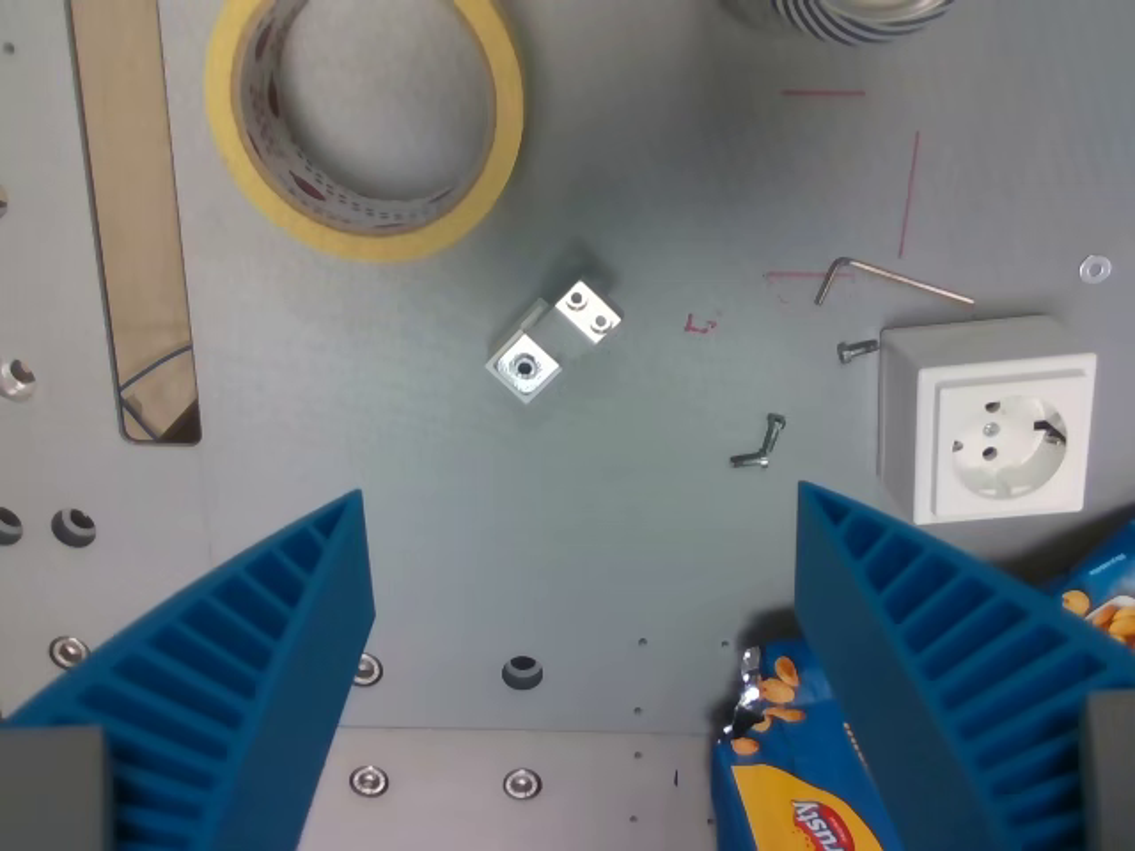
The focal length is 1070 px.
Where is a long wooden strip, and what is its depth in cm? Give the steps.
Pixel: (132, 213)
Edges: (94, 226), (177, 217)
Size in pixels = sqrt((177 - 94)**2 + (226 - 217)**2) = 83 px
Actual size ~ 3.1 cm
Distance = focal length * actual size / size in pixels = 1070 * 3.1 / 83 = 40.0 cm
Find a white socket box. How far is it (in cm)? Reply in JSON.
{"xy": [983, 415], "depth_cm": 39.4}
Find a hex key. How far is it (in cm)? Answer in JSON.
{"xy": [887, 275], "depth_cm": 40.8}
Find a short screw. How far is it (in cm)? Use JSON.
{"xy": [857, 350], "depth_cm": 41.8}
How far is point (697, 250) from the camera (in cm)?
40.4
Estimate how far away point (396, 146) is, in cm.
38.7
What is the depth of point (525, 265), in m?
0.405
